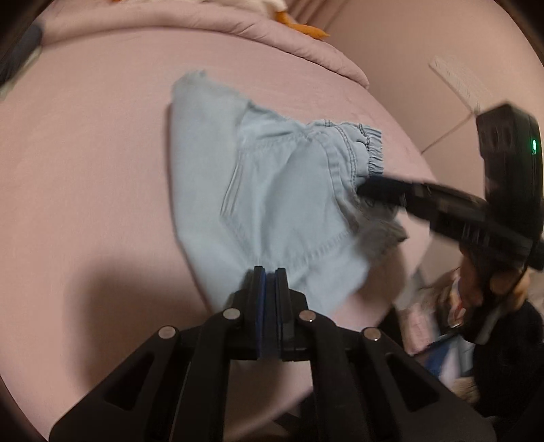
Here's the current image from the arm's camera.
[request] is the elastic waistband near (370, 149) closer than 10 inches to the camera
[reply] Yes
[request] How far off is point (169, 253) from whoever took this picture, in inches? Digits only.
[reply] 5.1
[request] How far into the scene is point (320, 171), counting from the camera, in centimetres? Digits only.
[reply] 17.1
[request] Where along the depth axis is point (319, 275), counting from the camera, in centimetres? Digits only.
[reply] 14.6
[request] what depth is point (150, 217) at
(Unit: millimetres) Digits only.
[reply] 133
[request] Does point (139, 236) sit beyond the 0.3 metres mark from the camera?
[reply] No
